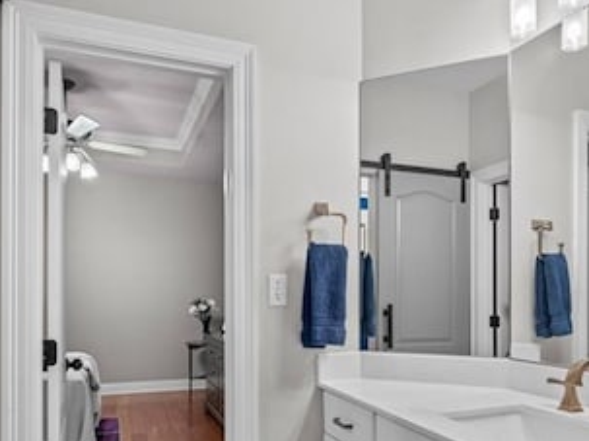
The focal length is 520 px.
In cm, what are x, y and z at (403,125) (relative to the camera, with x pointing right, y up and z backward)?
(43, 36, -207)

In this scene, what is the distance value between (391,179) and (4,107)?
1323 millimetres

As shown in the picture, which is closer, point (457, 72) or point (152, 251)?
point (457, 72)

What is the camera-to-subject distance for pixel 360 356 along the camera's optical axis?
198 centimetres

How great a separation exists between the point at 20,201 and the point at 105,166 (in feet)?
14.5

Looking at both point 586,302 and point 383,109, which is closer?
point 586,302

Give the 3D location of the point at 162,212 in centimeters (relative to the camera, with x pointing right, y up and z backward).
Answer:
(-155, 6, -617)

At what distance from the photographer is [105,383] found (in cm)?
563

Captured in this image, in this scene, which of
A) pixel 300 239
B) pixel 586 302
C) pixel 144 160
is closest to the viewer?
pixel 586 302

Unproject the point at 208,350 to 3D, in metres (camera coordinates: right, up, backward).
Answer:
(-0.84, -1.30, -5.00)

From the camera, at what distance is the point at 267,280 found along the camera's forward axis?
1.88 meters

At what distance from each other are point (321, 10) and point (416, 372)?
1.43 meters

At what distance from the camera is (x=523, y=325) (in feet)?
5.72

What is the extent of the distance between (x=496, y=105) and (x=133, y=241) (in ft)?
16.0

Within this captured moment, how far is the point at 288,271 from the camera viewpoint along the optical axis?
191 cm

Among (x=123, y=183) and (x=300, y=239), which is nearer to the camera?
(x=300, y=239)

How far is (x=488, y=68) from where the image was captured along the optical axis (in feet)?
6.45

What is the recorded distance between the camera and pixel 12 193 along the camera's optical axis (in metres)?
1.57

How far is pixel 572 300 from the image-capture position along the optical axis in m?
1.60

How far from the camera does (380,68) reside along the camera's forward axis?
211 centimetres

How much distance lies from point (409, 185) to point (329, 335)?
66cm

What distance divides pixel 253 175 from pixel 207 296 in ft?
15.1

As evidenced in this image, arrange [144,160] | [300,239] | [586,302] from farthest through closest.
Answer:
[144,160]
[300,239]
[586,302]
